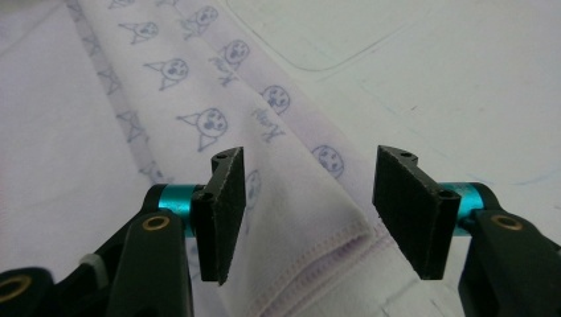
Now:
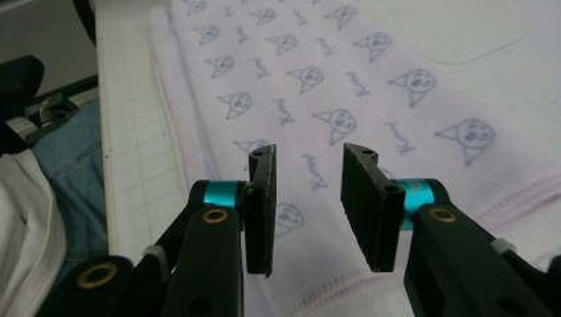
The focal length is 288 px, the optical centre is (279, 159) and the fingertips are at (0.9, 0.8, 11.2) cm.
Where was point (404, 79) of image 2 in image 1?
[261, 97]
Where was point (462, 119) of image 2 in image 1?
[315, 145]
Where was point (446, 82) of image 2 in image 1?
[301, 101]
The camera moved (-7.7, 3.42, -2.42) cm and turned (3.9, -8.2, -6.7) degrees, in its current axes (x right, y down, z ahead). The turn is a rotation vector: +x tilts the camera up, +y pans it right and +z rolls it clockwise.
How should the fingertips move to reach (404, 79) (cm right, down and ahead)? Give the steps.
Match in image 1: (261, 97)
Lens distortion: small
Without the rotation = (261, 97) rotated by (-3.9, 8.2, 6.7) degrees = (308, 118)
Parallax in x = 308 − 404 = -96 px
Pixels from centre = 308 − 279 = 29 px
Depth = (focal length × move right − pixels from centre × move ahead) ÷ parallax = (288 × (-7.7) − 29 × (-2.42)) ÷ (-96) = (-2217.6 − (-70.18)) ÷ (-96) = -2147.42 ÷ (-96) = 22.4 cm
Right of the camera = (x − centre x) × depth ÷ focal length = (404 − 279) × 22.4 ÷ 288 = 9.7 cm
Down from the camera = (y − centre y) × depth ÷ focal length = (79 − 159) × 22.4 ÷ 288 = -6.2 cm
From the fingertips = (right, down, depth) − fingertips = (9.7, -6.2, 22.4) − (0.9, 0.8, 11.2) = (8.8, -7.0, 11.2) cm
Would closing now pinch that exact spot? no
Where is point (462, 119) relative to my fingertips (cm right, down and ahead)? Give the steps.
Match in image 1: (315, 145)
Lens distortion: small
Without the rotation = (315, 145) rotated by (-3.9, 8.2, 6.7) degrees = (358, 171)
Parallax in x = 358 − 462 = -104 px
Pixels from centre = 358 − 279 = 79 px
Depth = (focal length × move right − pixels from centre × move ahead) ÷ parallax = (288 × (-7.7) − 79 × (-2.42)) ÷ (-104) = (-2217.6 − (-191.18)) ÷ (-104) = -2026.42 ÷ (-104) = 19.5 cm
Right of the camera = (x − centre x) × depth ÷ focal length = (462 − 279) × 19.5 ÷ 288 = 12.4 cm
Down from the camera = (y − centre y) × depth ÷ focal length = (119 − 159) × 19.5 ÷ 288 = -2.7 cm
From the fingertips = (right, down, depth) − fingertips = (12.4, -2.7, 19.5) − (0.9, 0.8, 11.2) = (11.5, -3.5, 8.3) cm
Would closing now pinch that exact spot? no
